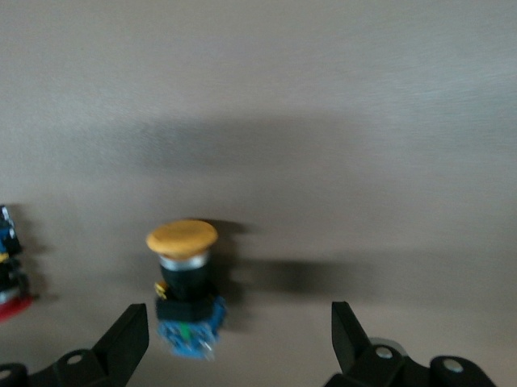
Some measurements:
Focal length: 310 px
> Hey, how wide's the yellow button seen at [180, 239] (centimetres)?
3.8 centimetres.
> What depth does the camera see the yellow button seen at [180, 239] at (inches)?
6.7 inches.
